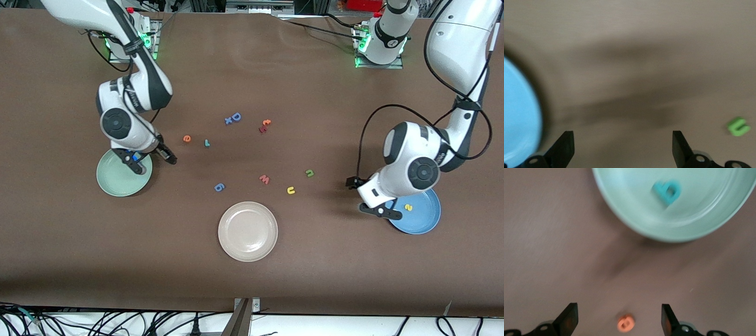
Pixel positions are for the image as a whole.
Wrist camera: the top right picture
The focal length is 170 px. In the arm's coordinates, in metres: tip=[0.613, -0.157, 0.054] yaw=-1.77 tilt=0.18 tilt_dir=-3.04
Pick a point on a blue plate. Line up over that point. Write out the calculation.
Blue plate: pixel (512, 113)
Spot straight below the gripper: (624, 106)
Offset right in the picture ≈ -0.139 m
Offset up in the picture ≈ 0.002 m
Picture right, in the arm's axes = (cos(yaw), sin(yaw)) = (cos(-1.77), sin(-1.77)) = (-0.198, -0.980)
Picture up, in the arm's axes = (-sin(yaw), cos(yaw)) = (0.980, -0.198)
Move = offset right · picture right + offset up · picture up = -0.139 · (-0.198, -0.980) + 0.002 · (0.980, -0.198) = (0.029, 0.136) m
New position = tip + move = (0.613, -0.157) + (0.029, 0.136) = (0.642, -0.021) m
Distance to move = √(0.029² + 0.136²) = 0.139 m
Lined up before moving (within 0.02 m)? 0.139 ≥ 0.02, so no
